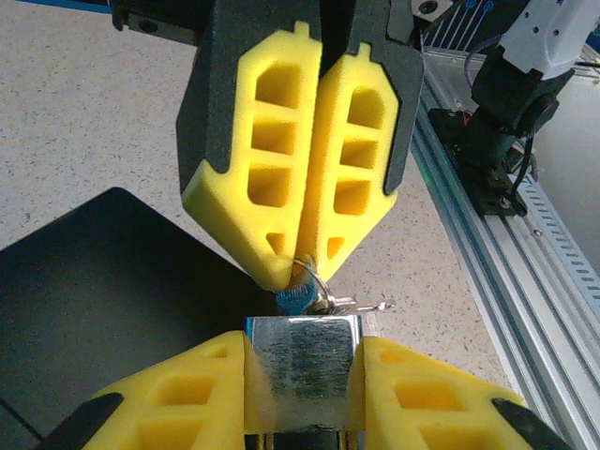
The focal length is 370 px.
1. Report the depth value at the spot at (41, 85). Answer in cm. Answer in a sentence.
The scene depth at the spot at (41, 85) is 42.8 cm.
2. Is the spot at (537, 176) nearer to the camera than the spot at (541, 378), or the other way round? Answer in a sentence.
Of the two, the spot at (541, 378) and the spot at (537, 176), the one nearest the camera is the spot at (541, 378).
3. In the actual world, the spot at (541, 378) is how far from the spot at (41, 85) in cm? Answer in a sentence.
The distance separating the spot at (541, 378) and the spot at (41, 85) is roughly 61.5 cm.
4. Where along the depth axis is the spot at (369, 113), counting from the camera in cm? Answer in a sentence.
From the viewpoint of this photo, the spot at (369, 113) is 10.2 cm away.
5. how far away is the spot at (348, 128) from the camera in this shot
Answer in cm. Answer in a sentence.
The range from the camera to the spot at (348, 128) is 9.5 cm.
6. What is the distance between the spot at (109, 121) and the spot at (369, 113), measured point to point in cm? Answer in a sentence.
The spot at (109, 121) and the spot at (369, 113) are 40.3 cm apart.
